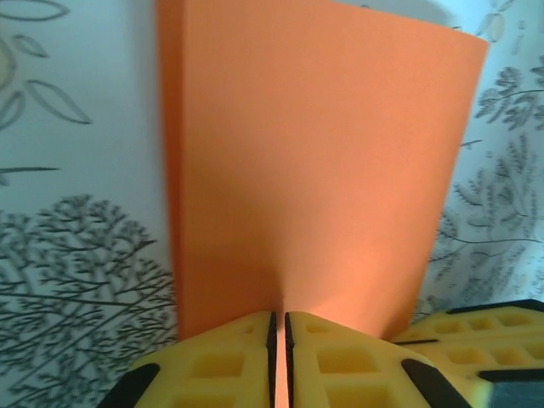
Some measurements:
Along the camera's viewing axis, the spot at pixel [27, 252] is 2.4 inches out.
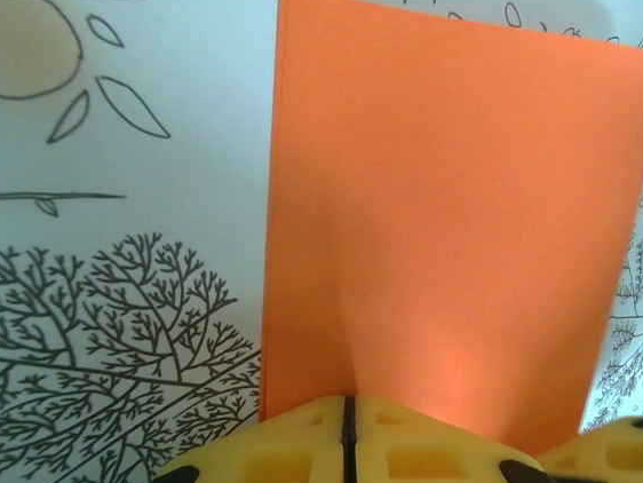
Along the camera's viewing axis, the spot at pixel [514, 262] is 4.2 inches out.
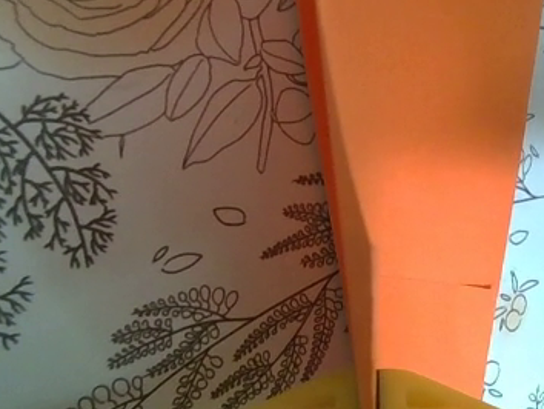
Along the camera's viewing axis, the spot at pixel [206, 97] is 3.7 inches out.
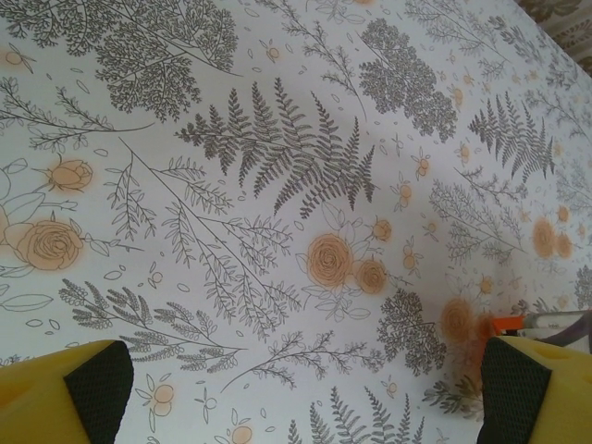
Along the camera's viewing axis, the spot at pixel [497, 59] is 15.8 inches out.
